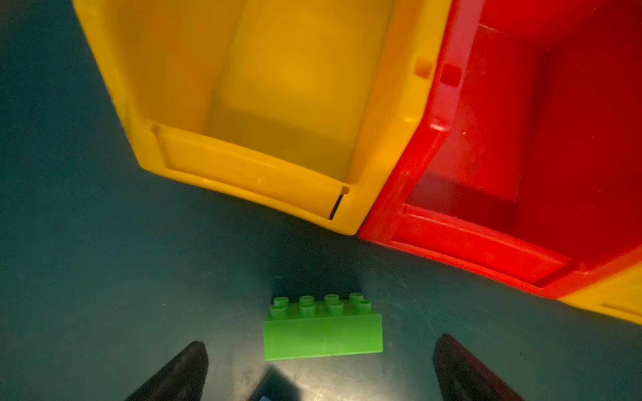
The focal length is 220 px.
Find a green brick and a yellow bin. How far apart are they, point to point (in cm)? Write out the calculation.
Green brick: pixel (308, 327), depth: about 12.1 cm
Yellow bin: pixel (268, 98), depth: about 15.5 cm
Offset in the image plane: about 13.4 cm
Depth offset = 15.5 - 12.1 = 3.4 cm
Straight-line distance = sqrt(offset in the image plane^2 + depth offset^2) = sqrt(13.4^2 + 3.4^2) = 13.8 cm
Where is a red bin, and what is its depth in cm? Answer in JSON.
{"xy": [511, 195], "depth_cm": 16.3}
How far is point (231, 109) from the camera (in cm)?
15.2
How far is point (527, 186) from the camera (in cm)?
15.7
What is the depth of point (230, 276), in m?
0.147
